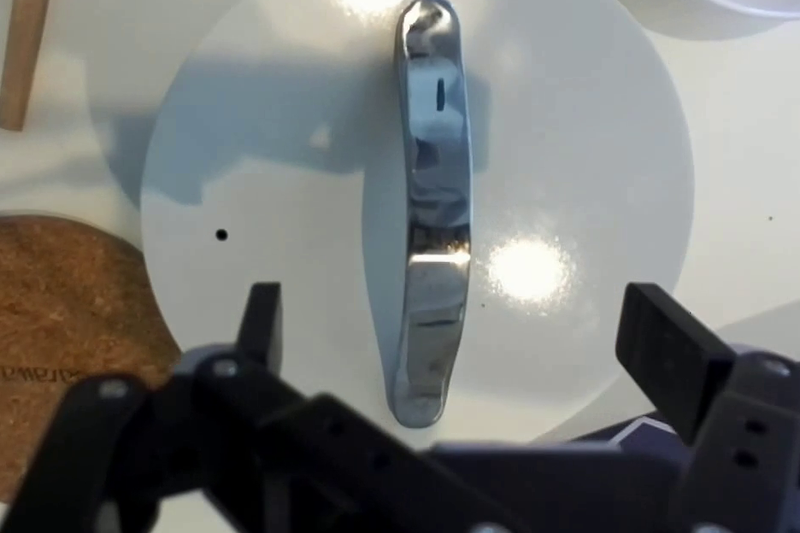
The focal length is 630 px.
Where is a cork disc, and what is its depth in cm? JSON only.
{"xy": [16, 310], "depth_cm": 34.9}
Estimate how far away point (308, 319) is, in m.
0.229
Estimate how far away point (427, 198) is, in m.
0.183
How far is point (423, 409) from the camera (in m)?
0.222
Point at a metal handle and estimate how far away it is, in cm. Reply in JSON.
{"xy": [426, 41], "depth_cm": 19.4}
